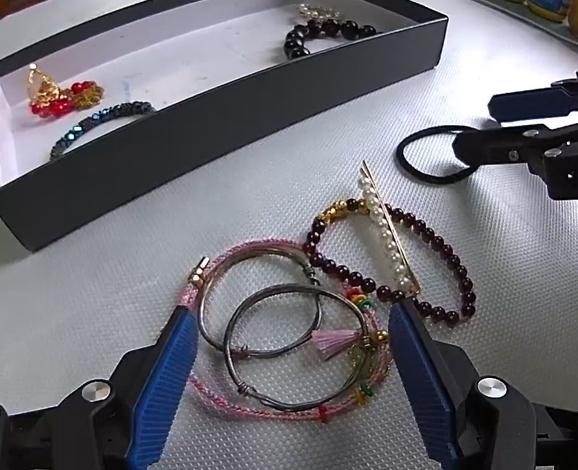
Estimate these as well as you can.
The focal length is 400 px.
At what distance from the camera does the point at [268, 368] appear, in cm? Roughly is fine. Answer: 13 centimeters.
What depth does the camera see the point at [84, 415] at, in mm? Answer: Estimated at 67 millimeters.
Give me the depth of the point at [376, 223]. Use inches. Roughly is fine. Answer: About 6 inches from the camera.
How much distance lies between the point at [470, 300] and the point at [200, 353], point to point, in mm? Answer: About 103 millimeters, straight-line.
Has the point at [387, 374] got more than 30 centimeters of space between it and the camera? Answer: No
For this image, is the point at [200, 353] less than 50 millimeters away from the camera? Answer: No
